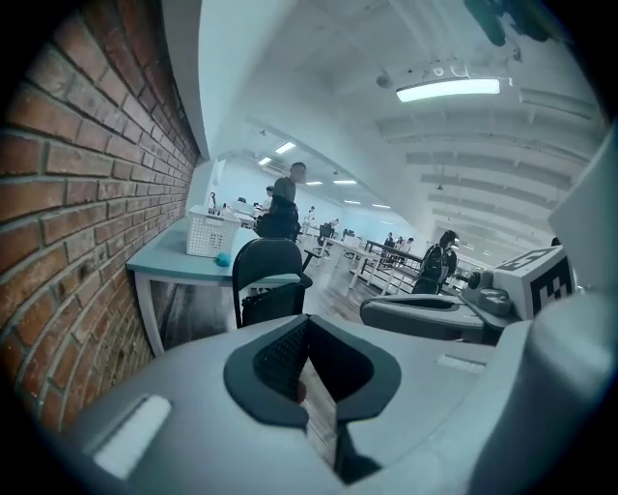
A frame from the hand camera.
(1) So how far away from us is the spot at pixel x=404, y=185 in this picture? Measure in feet. Number only.
Solution: 11.7
(2) Which is nearer to the camera, would you say: the spot at pixel x=230, y=323 or the spot at pixel x=244, y=167?
Solution: spot at pixel x=230, y=323
(3) For the log: distance between the spot at pixel x=207, y=244 and the spot at pixel x=351, y=271? Measure in feet. Number only.
Solution: 12.3
